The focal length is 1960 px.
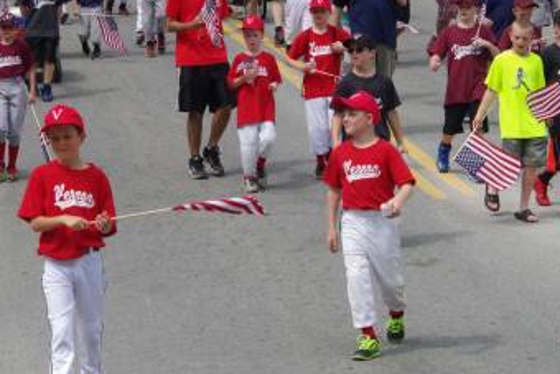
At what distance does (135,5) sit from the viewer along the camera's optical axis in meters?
32.7

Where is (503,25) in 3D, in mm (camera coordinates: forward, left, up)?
(19177, -2174, 1574)

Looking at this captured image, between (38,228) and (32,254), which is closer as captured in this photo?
(38,228)

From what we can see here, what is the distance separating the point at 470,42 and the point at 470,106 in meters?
0.79

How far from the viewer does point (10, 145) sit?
737 inches

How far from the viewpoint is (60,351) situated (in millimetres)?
10160

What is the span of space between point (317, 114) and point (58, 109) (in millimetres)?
7618

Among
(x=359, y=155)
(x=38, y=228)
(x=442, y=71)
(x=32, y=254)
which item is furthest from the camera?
(x=442, y=71)

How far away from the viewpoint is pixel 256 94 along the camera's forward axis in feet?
57.7

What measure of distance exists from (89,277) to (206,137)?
1022cm

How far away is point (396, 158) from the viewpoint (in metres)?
11.9

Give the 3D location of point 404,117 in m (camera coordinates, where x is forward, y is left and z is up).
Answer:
(21.15, -1.34, 0.75)

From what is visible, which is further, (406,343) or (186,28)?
(186,28)

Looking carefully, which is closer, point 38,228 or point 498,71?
point 38,228

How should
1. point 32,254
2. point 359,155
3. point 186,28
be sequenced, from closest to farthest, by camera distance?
point 359,155, point 32,254, point 186,28

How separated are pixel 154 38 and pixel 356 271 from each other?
15.5 metres

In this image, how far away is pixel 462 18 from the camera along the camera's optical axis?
1783 centimetres

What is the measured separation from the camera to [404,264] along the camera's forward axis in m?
14.4

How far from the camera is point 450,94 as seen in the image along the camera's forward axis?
18.1 meters

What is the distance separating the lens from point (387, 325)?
40.7 feet

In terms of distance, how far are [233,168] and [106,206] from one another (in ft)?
28.1

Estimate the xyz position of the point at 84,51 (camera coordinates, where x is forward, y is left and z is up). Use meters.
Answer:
(27.13, 2.71, 1.88)

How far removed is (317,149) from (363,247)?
5981mm
